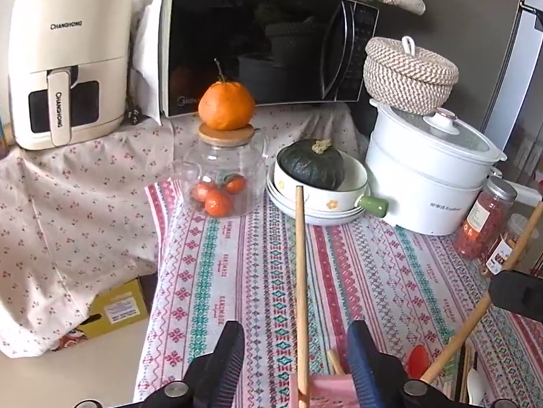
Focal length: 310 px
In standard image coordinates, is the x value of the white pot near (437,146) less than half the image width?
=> no
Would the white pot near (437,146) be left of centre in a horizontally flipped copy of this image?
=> yes
